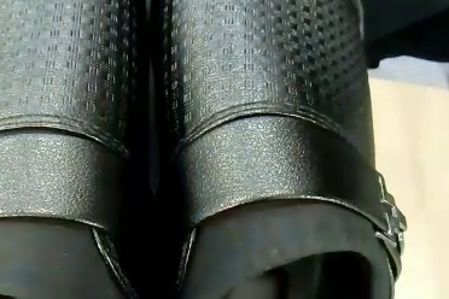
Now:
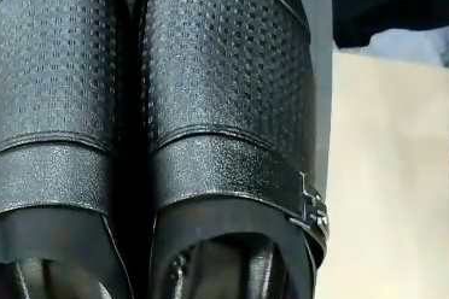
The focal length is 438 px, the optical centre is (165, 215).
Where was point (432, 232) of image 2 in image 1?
[447, 257]
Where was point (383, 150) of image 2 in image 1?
[400, 174]
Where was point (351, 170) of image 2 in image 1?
hidden
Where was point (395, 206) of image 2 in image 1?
[411, 231]
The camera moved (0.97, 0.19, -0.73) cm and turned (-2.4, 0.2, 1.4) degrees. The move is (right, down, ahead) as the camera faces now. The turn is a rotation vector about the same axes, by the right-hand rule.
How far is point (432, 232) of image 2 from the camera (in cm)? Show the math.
Same point in image 1: (447, 257)
Lens distortion: too large to triangulate
Depth ~ 32.7 cm
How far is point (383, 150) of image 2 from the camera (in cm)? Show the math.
Same point in image 1: (400, 174)
Lens distortion: too large to triangulate
Depth ~ 32.7 cm
